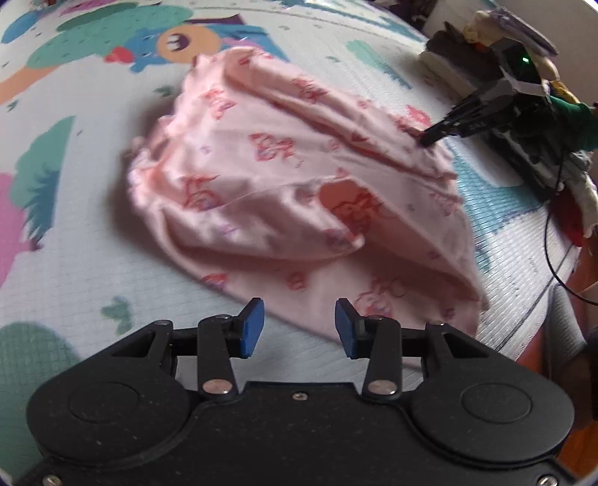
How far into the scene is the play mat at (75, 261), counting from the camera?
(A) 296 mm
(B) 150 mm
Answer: B
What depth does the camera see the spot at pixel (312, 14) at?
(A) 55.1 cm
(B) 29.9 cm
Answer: A
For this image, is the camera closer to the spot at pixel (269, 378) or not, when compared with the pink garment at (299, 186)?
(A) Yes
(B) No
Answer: A
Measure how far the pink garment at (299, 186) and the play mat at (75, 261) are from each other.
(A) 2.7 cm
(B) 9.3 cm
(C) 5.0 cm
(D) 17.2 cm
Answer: D
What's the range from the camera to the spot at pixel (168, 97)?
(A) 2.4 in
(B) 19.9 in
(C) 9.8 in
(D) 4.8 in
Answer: C
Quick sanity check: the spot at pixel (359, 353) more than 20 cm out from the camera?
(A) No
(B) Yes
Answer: A
